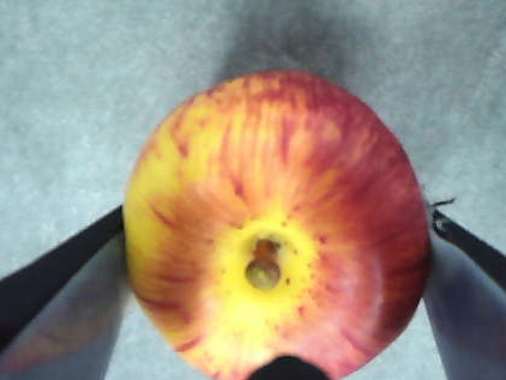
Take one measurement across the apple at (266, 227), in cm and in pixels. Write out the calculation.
Real size ≈ 6.6 cm
Edges: (126, 240), (425, 214)
Apparent size = √((425 - 126)² + (240 - 214)²) = 300 px
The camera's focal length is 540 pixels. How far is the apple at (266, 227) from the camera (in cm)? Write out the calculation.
Depth = focal length × real size / apparent size = 540 × 6.6 / 300 = 11.9 cm
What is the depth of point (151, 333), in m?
0.182
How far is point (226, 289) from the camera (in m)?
0.114
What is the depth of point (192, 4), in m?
0.168
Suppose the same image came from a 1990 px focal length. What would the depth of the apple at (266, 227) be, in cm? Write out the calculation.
Depth = focal length × real size / apparent size = 1990 × 6.6 / 300 = 43.8 cm
